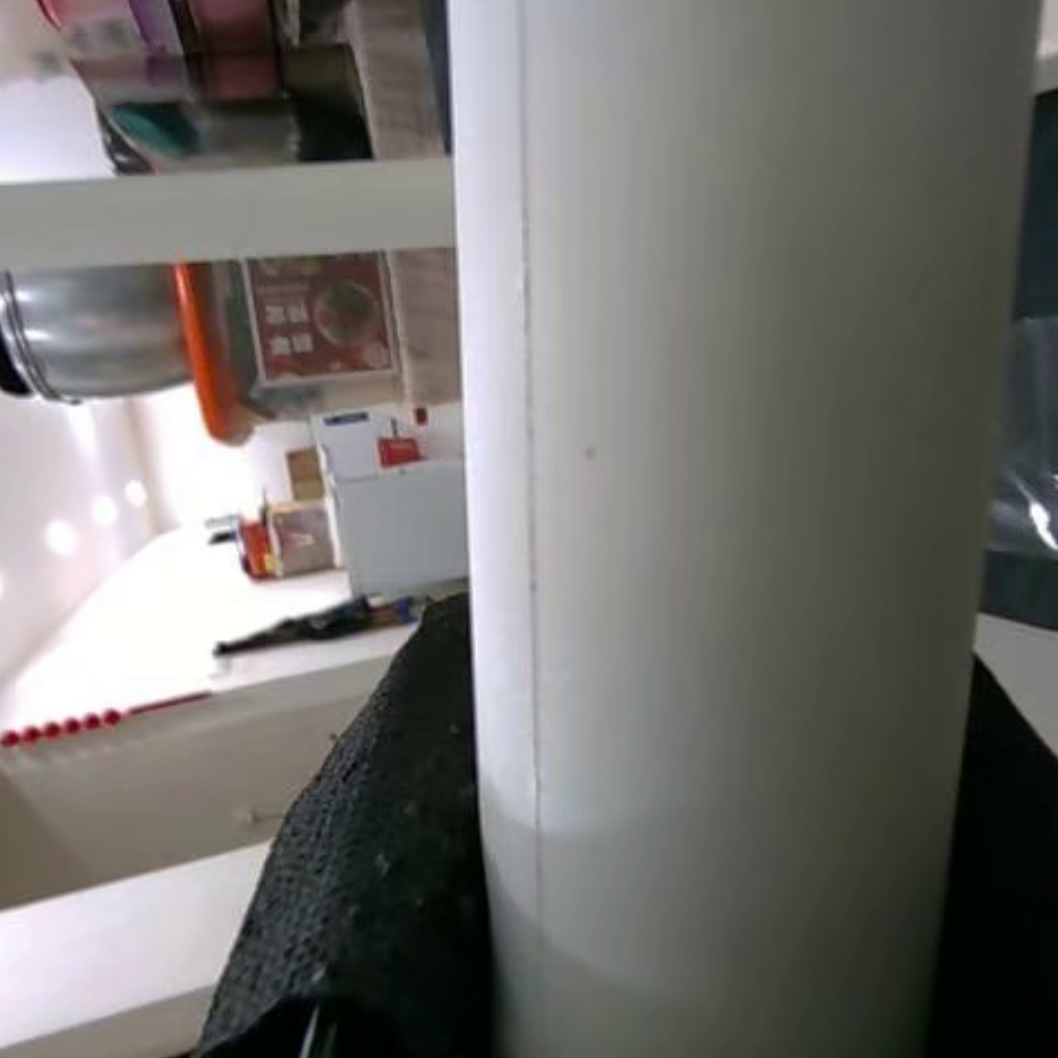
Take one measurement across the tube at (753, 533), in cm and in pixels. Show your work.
Physical size ≈ 3.3 cm
Edge pixels: (469, 533), (980, 533)
Apparent size = 980 - 469 = 511 px
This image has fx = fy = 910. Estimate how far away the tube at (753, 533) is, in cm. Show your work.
Depth = focal length · physical size / apparent size = 910 · 3.3 / 511 = 5.9 cm
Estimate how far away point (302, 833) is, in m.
0.06
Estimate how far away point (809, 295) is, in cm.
5.3
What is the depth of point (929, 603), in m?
0.06
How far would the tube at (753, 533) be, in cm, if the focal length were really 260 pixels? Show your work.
Depth = focal length · physical size / apparent size = 260 · 3.3 / 511 = 1.7 cm
